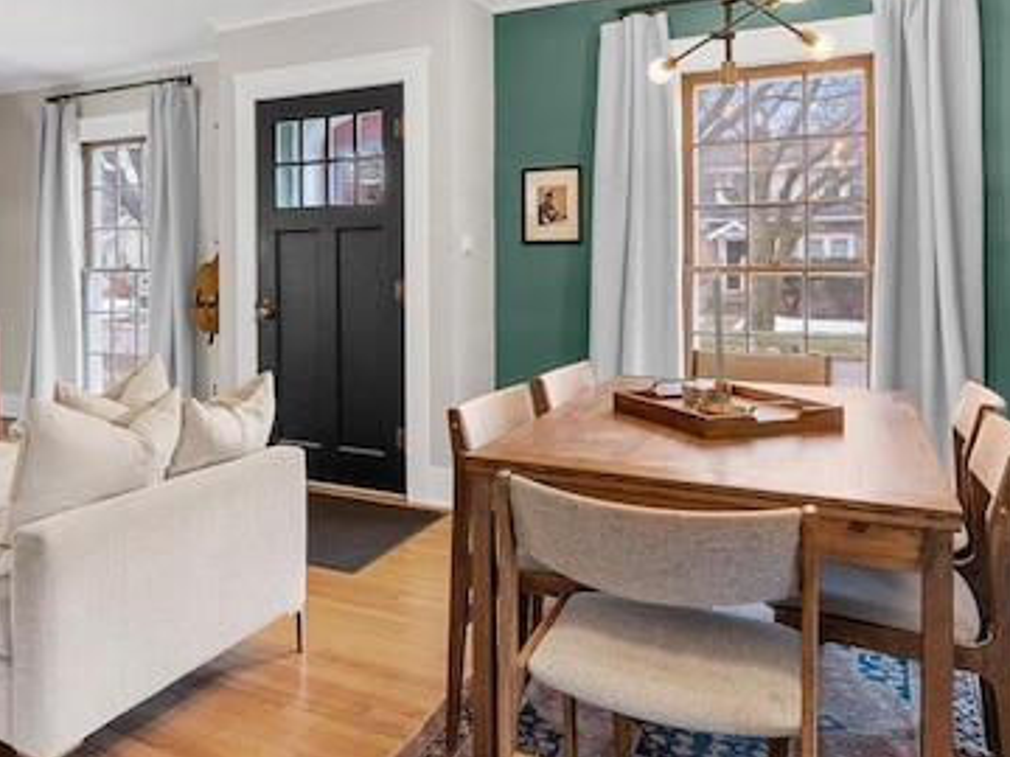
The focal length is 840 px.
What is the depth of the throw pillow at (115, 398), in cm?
261.3
